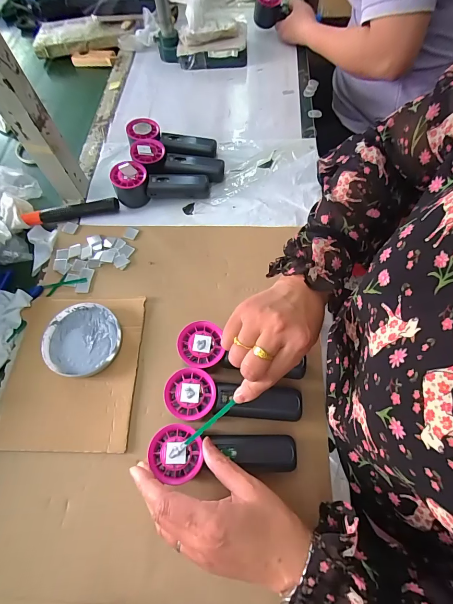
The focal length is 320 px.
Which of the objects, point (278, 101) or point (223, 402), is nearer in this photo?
point (223, 402)

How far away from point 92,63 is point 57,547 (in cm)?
95.5

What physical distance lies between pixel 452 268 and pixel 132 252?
42.1 cm

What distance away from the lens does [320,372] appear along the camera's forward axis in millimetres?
406

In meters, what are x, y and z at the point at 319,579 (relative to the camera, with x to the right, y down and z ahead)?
(0.071, 0.212, 0.242)

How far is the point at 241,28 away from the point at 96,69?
1.178ft

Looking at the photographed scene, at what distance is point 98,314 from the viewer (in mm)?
451

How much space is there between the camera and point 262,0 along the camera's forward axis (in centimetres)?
70.8

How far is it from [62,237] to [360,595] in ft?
1.876

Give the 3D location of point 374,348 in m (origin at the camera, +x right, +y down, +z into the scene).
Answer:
(0.115, 0.036, 0.246)

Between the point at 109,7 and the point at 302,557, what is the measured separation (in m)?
1.124

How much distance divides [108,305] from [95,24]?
771mm

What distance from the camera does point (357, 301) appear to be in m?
0.294

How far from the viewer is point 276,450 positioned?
34.2 centimetres

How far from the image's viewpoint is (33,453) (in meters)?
0.378

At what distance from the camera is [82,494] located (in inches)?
14.30

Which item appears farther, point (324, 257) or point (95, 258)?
point (95, 258)

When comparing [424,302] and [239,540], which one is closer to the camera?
[424,302]

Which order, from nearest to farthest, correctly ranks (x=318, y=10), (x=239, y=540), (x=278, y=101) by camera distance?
1. (x=239, y=540)
2. (x=278, y=101)
3. (x=318, y=10)

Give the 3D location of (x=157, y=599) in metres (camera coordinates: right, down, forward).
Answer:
(-0.069, 0.300, 0.319)

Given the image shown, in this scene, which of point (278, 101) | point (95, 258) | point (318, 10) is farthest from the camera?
point (318, 10)

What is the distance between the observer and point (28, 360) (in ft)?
1.412

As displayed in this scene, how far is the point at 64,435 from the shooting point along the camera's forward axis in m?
0.386
